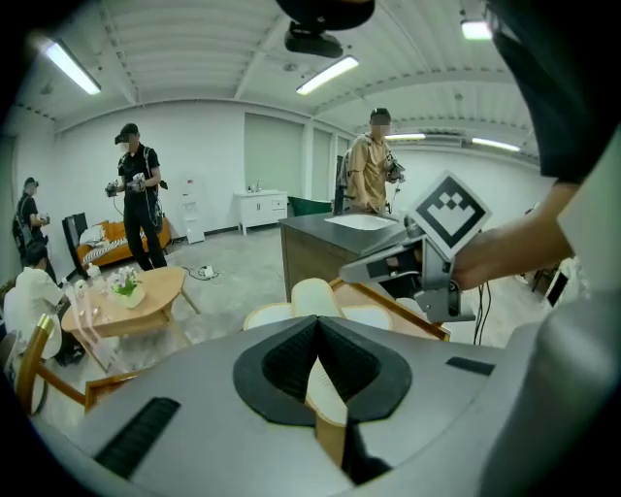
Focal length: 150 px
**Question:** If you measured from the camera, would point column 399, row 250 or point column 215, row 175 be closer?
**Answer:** point column 399, row 250

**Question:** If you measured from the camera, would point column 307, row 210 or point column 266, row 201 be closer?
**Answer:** point column 266, row 201

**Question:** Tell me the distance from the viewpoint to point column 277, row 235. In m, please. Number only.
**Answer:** 2.71

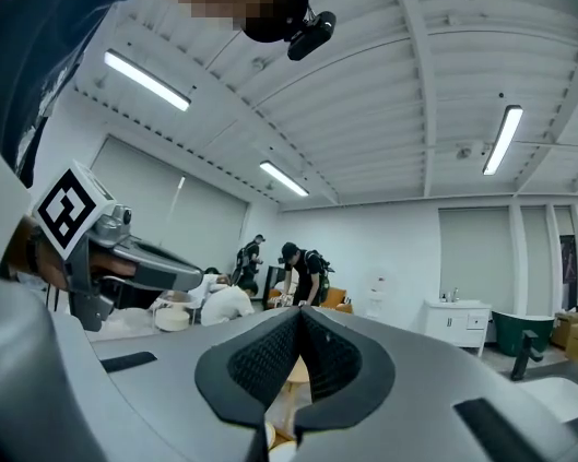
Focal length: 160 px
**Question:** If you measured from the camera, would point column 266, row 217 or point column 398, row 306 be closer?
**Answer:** point column 398, row 306

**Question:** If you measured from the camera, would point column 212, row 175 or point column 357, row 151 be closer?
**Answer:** point column 357, row 151

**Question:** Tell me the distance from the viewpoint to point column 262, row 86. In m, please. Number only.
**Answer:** 1.46

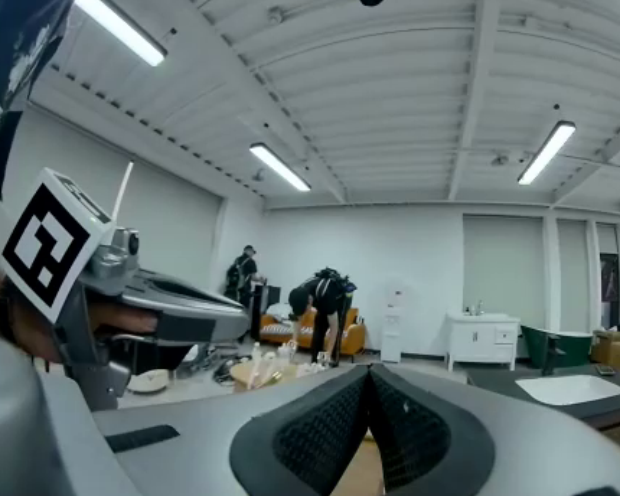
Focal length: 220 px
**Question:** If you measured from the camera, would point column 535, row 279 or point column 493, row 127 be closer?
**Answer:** point column 493, row 127

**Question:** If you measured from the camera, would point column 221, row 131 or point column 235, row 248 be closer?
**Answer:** point column 221, row 131

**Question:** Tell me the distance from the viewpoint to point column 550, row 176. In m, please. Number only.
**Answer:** 1.86

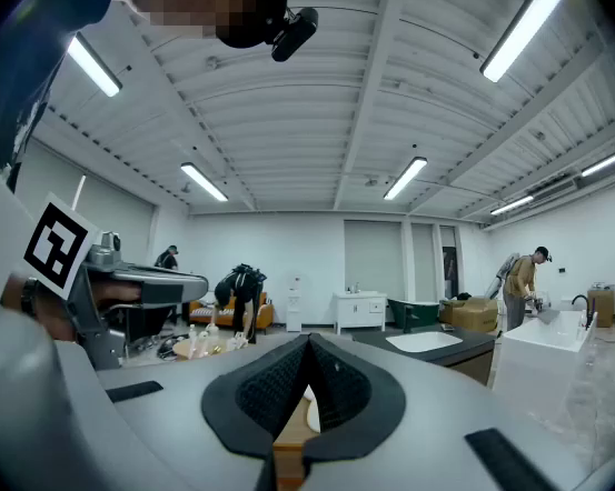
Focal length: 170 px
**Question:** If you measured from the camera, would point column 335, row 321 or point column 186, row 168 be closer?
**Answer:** point column 186, row 168

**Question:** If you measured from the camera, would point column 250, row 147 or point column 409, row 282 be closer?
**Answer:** point column 250, row 147

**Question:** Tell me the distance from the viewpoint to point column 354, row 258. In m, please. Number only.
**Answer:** 3.80

